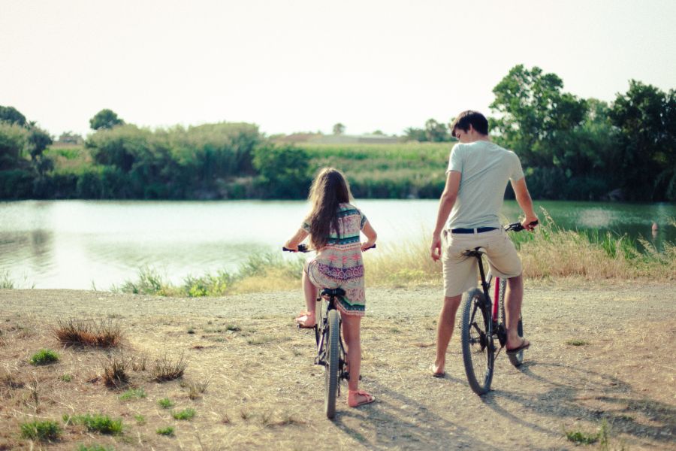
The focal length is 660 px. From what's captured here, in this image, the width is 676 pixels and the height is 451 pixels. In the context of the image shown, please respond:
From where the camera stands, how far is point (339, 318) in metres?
4.59

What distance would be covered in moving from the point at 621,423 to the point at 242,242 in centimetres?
2315

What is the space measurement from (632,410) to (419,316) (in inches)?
153

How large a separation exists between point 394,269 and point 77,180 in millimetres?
46228

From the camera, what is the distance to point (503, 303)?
5.49 m

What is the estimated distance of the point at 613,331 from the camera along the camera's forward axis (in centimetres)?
722

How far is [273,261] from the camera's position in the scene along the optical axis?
58.4 ft

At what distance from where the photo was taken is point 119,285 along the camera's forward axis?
673 inches

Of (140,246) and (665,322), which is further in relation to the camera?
(140,246)

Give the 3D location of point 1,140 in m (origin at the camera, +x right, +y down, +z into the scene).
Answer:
(-26.54, -6.73, 52.38)

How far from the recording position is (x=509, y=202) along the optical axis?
46.7 metres

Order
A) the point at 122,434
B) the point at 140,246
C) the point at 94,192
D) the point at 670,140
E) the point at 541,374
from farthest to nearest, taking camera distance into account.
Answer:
1. the point at 94,192
2. the point at 670,140
3. the point at 140,246
4. the point at 541,374
5. the point at 122,434

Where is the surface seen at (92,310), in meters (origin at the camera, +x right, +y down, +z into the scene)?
(-3.48, 1.21, 9.41)

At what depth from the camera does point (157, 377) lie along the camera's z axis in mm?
5387

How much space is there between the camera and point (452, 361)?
20.0 ft

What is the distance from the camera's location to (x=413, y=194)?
5356 centimetres

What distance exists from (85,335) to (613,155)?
48.2 m

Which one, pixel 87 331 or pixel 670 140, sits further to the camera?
pixel 670 140

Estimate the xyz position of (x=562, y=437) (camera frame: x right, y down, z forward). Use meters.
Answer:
(1.46, 1.37, 4.30)

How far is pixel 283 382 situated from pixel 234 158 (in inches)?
2190

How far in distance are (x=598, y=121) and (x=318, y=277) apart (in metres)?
60.0

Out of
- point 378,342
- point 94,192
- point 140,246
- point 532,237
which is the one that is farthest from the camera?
point 94,192

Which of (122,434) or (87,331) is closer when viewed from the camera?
(122,434)
